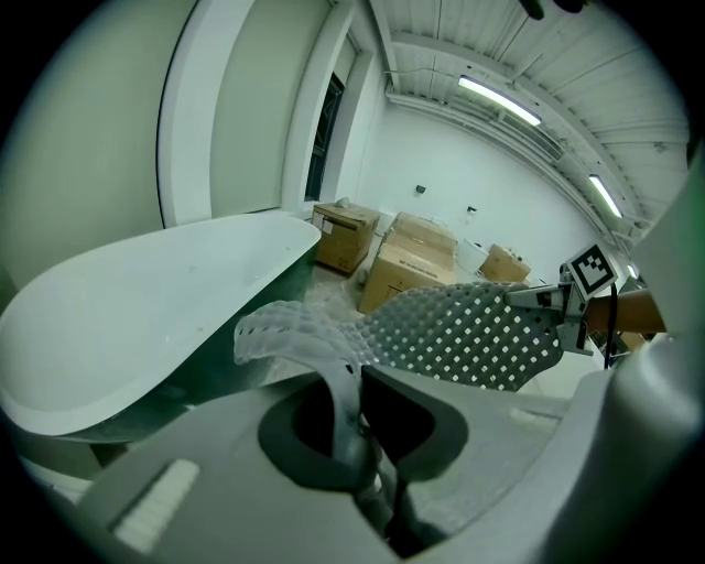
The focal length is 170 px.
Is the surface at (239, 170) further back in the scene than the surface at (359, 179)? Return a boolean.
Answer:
false
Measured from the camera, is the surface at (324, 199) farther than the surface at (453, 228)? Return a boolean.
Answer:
false
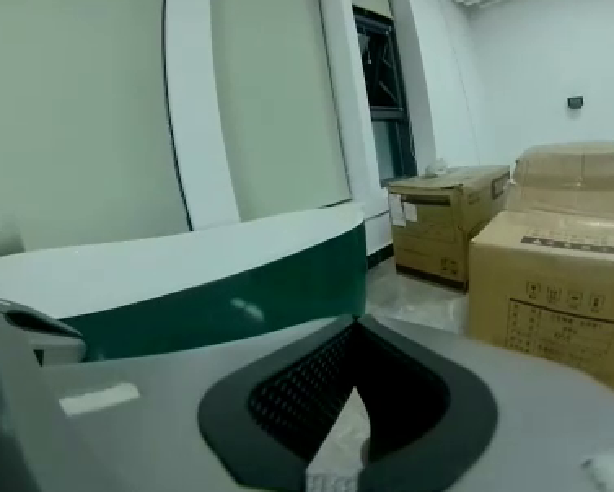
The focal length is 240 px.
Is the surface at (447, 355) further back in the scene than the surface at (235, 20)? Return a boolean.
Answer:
false
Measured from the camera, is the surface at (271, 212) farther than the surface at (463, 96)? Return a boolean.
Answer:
false
